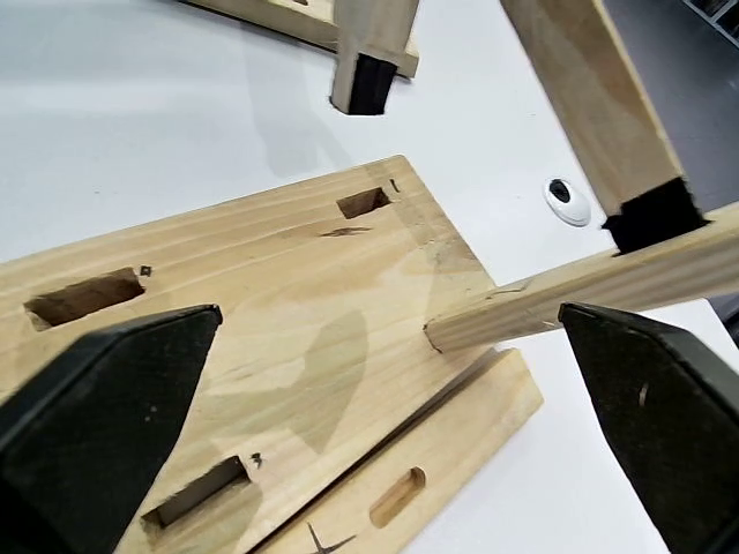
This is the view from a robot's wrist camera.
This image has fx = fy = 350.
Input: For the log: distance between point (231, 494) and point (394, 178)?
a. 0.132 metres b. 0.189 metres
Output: b
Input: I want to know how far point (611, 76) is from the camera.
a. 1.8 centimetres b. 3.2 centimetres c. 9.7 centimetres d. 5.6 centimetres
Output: c
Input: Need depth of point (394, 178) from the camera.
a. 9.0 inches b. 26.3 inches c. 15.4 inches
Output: a
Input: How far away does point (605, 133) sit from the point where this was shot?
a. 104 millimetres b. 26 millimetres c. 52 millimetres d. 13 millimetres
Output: a
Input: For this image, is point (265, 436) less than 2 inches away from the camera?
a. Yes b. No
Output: b
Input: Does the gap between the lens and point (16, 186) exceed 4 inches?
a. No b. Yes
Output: b
